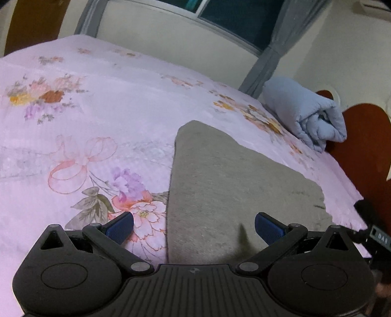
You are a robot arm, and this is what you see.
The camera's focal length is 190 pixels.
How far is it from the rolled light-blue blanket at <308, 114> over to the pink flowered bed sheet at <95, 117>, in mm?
Somewhere around 1002 millimeters.
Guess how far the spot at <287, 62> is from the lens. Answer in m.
It's about 1.635 meters away.
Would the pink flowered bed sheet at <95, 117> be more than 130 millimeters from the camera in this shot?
yep
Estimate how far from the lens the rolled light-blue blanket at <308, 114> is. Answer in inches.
34.2 inches.
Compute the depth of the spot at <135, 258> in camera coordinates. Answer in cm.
About 6.5 centimeters from the camera.
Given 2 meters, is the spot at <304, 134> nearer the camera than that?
yep
